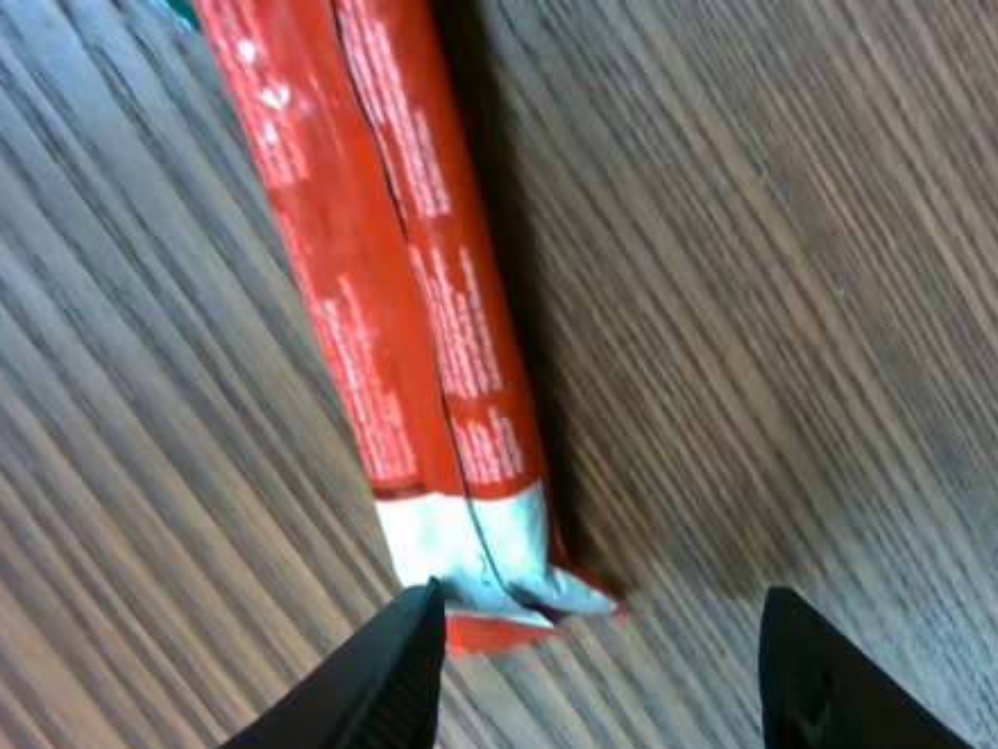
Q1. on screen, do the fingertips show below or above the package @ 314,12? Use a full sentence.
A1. In the photo, the fingertips are below the package @ 314,12.

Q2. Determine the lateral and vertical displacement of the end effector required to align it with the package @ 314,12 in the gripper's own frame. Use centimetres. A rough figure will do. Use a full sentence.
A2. Aligning the claw with the package @ 314,12 in gripper coordinates takes 3 centimetres to the left and 7 centimetres up.

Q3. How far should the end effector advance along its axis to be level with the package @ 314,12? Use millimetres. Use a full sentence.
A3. Counting only the direction the gripper points, the package @ 314,12 is ahead of the jaw tips by 20 millimetres.

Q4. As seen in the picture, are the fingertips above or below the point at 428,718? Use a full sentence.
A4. In the picture, the fingertips are above the point at 428,718.

